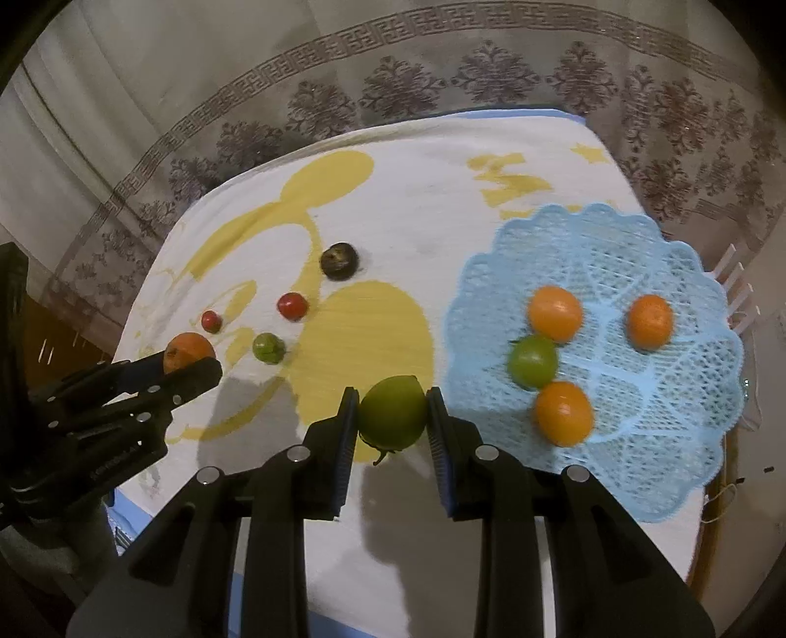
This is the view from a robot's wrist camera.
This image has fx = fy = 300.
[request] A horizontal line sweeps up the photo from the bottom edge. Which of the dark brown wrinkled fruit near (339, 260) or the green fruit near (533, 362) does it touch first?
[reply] the green fruit
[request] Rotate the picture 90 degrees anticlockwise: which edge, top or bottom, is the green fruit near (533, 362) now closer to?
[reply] top
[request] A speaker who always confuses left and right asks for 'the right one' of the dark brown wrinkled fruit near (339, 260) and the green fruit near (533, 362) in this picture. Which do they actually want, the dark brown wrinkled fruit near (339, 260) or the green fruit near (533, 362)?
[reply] the dark brown wrinkled fruit
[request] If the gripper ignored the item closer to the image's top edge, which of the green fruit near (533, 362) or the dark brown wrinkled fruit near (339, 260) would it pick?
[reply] the green fruit
